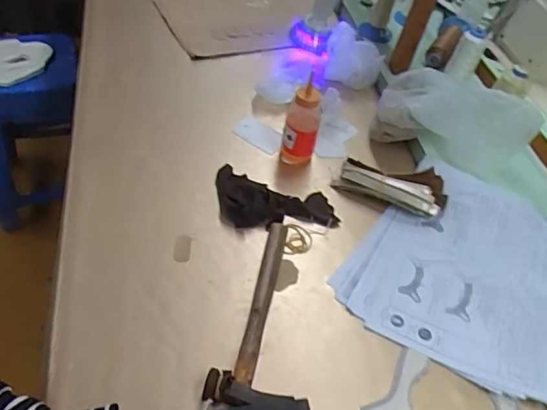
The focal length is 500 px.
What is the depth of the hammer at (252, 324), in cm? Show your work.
Opposite edges: (287, 227), (213, 402)
Physical span across the line of sight: about 21.9 cm
Apparent span = sqrt((287 - 213)^2 + (402 - 227)^2) = 190 px
Depth = focal length * physical span / apparent span = 500 * 21.9 / 190 = 57.6 cm
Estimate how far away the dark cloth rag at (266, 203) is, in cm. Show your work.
Opposite edges: (215, 183), (340, 222)
Physical span across the line of sight: about 18.2 cm
Apparent span = sqrt((340 - 215)^2 + (222 - 183)^2) = 131 px
Depth = focal length * physical span / apparent span = 500 * 18.2 / 131 = 69.5 cm
